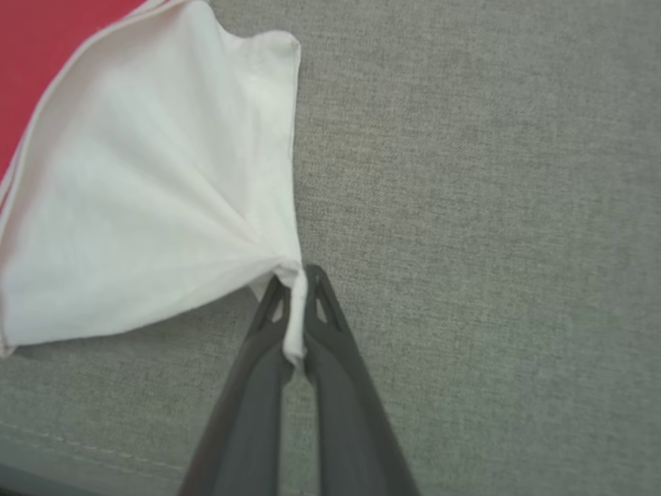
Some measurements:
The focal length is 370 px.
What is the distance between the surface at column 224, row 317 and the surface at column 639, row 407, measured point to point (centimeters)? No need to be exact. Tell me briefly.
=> Best guess: 15 cm.
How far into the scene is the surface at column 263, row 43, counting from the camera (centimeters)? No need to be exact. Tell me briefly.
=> About 14 cm.
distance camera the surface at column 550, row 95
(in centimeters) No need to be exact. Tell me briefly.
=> Depth: 15 cm.
